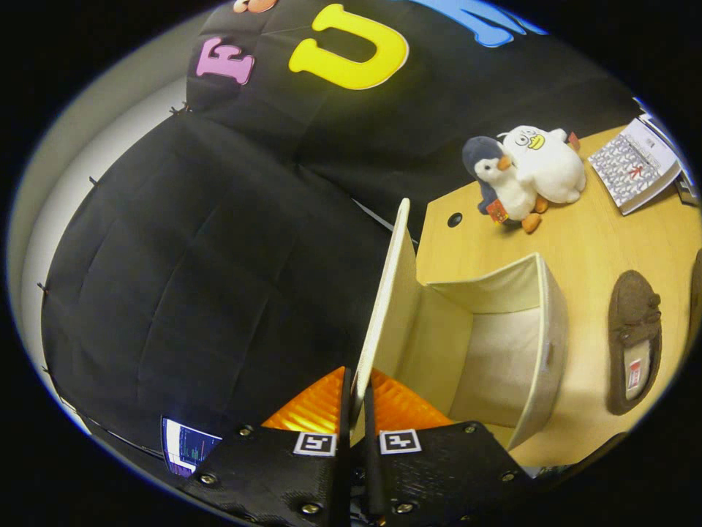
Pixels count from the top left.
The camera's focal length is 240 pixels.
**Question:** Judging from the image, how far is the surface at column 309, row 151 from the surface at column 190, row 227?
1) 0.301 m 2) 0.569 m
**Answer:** 2

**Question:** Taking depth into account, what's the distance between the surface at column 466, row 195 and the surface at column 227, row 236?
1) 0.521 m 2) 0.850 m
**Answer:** 2

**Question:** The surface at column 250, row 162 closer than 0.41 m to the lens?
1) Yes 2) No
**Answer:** 2

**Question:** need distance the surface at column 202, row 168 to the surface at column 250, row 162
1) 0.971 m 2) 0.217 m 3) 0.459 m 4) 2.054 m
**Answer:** 2

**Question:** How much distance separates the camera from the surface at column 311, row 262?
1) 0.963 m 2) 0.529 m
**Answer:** 1

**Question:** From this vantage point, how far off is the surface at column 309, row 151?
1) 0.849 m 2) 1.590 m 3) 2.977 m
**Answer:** 1

